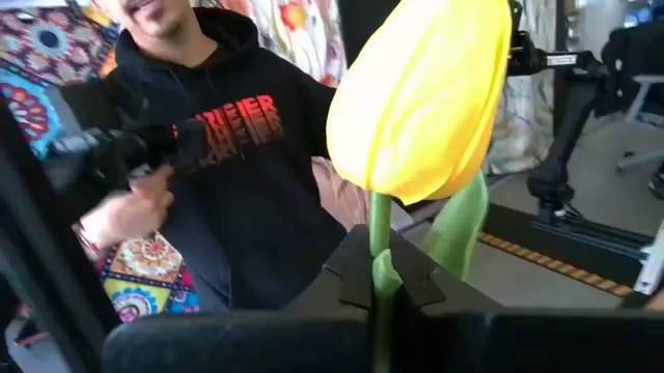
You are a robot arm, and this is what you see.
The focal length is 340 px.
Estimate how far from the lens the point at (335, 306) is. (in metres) about 0.059 metres
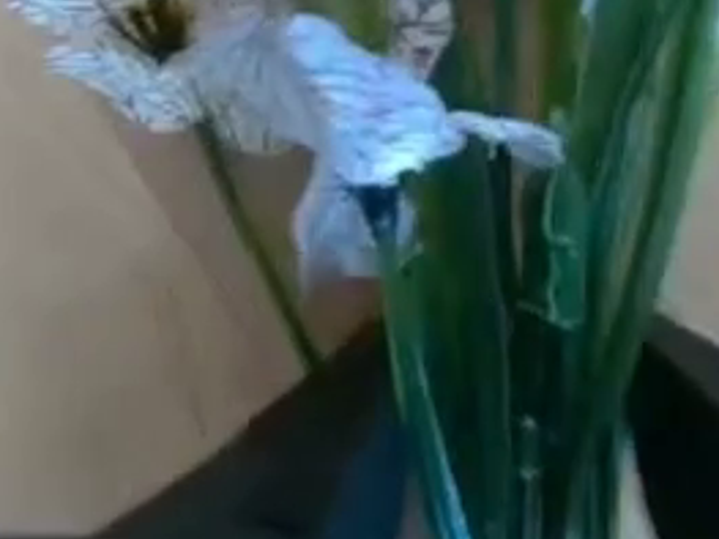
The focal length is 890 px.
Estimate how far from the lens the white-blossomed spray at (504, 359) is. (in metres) about 0.093 metres
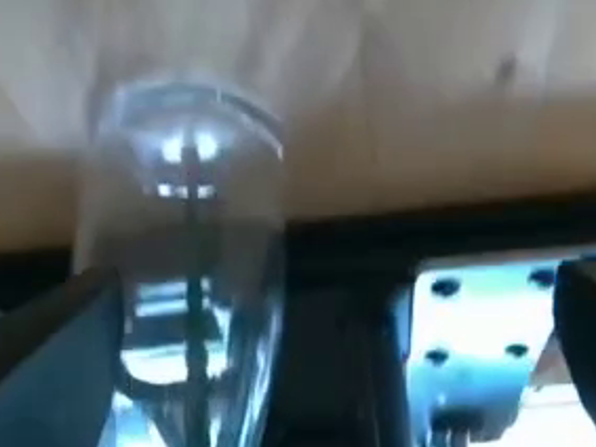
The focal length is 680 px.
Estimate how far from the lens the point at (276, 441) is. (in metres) about 0.198 metres
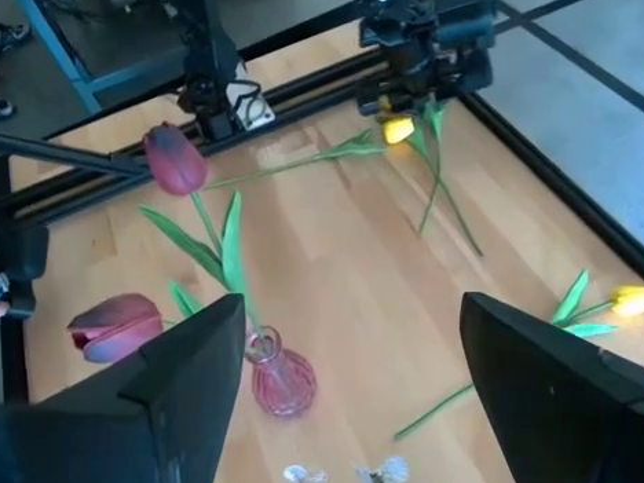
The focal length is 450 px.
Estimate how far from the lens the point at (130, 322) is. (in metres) about 0.216 metres
